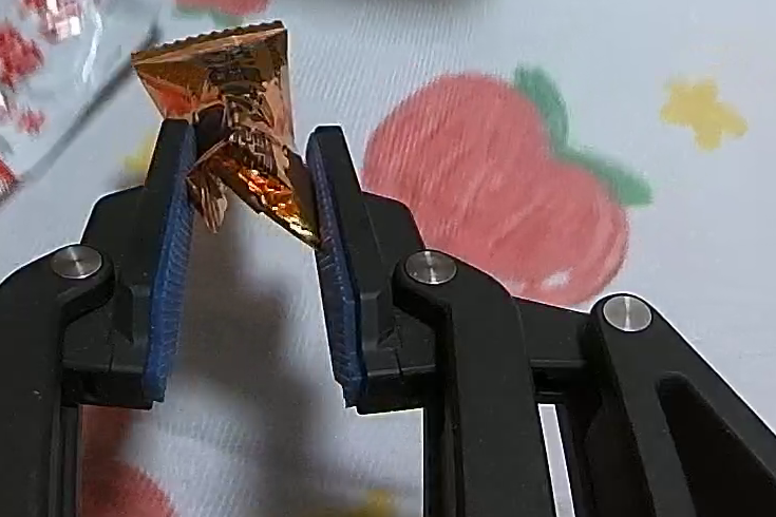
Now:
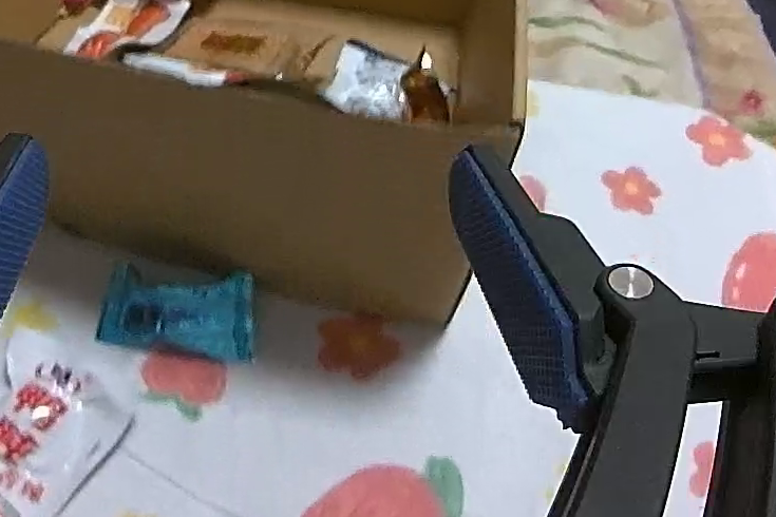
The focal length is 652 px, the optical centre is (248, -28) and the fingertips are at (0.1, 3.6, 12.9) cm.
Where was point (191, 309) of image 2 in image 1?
out of view
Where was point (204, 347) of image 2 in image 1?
out of view
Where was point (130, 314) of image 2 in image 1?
out of view
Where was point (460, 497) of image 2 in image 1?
[563, 115]
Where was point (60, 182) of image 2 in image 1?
out of view
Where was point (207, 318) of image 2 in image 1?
out of view
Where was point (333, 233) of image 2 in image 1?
out of view
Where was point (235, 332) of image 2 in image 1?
out of view
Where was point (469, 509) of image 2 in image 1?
[575, 130]
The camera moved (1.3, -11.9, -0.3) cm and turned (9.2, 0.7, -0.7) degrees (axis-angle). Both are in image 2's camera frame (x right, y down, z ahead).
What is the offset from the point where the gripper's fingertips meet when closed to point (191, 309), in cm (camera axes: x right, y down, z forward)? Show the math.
Match in image 1: out of view, so can't triangulate
Depth ≈ 23.2 cm
Right of the camera ≈ -2.3 cm
Down from the camera ≈ 13.3 cm
From the fingertips = (right, down, depth) - fingertips = (-2.3, 13.3, 23.2) - (0.1, 3.6, 12.9) = (-2.4, 9.7, 10.3) cm
Would the fingertips close on that exact spot? no
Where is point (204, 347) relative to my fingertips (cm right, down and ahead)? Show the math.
Match in image 1: out of view, so can't triangulate
Depth ≈ 22.7 cm
Right of the camera ≈ -1.8 cm
Down from the camera ≈ 14.9 cm
From the fingertips = (right, down, depth) - fingertips = (-1.8, 14.9, 22.7) - (0.1, 3.6, 12.9) = (-1.9, 11.3, 9.8) cm
Would the fingertips close on that exact spot? no
